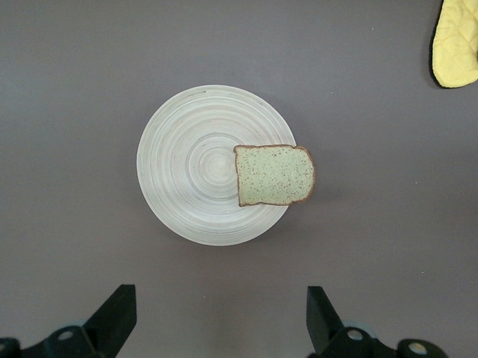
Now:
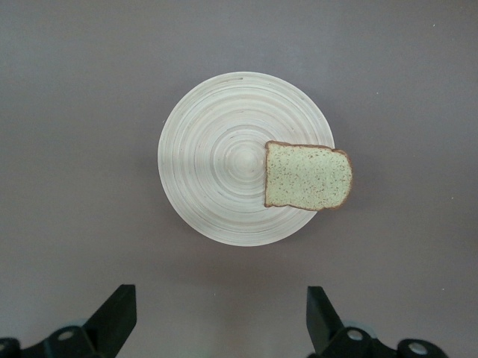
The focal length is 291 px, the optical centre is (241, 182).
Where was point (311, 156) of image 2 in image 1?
[275, 155]
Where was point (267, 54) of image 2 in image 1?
[228, 68]
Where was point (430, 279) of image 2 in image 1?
[407, 263]
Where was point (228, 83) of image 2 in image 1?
[194, 97]
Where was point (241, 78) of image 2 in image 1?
[204, 91]
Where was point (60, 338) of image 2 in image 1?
on the gripper
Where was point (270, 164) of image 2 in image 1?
[240, 166]
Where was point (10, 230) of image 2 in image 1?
[9, 251]
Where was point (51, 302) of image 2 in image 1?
[51, 317]
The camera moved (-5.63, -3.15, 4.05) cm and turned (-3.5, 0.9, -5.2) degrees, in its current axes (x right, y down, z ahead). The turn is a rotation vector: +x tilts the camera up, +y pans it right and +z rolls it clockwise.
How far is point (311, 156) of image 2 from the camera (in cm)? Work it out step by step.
Same point in image 1: (275, 155)
Lens distortion: small
Corrected for the turn = (275, 155) rotated by (3.5, -0.9, 5.2) degrees = (274, 140)
Disparity in x = 274 − 311 = -37 px
Pixels from centre = 274 − 241 = 33 px
Depth = (focal length × move right − pixels from centre × move ahead) ÷ disparity = (291 × (-5.63) − 33 × 4.05) ÷ (-37) = (-1638.33 − 133.65) ÷ (-37) = -1771.98 ÷ (-37) = 47.9 cm
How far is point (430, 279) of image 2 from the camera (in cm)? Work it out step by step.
Same point in image 1: (407, 263)
Lens distortion: small
Corrected for the turn = (407, 263) rotated by (3.5, -0.9, 5.2) degrees = (391, 258)
Disparity in x = 391 − 430 = -39 px
Pixels from centre = 391 − 241 = 150 px
Depth = (focal length × move right − pixels from centre × move ahead) ÷ disparity = (291 × (-5.63) − 150 × 4.05) ÷ (-39) = (-1638.33 − 607.5) ÷ (-39) = -2245.83 ÷ (-39) = 57.6 cm
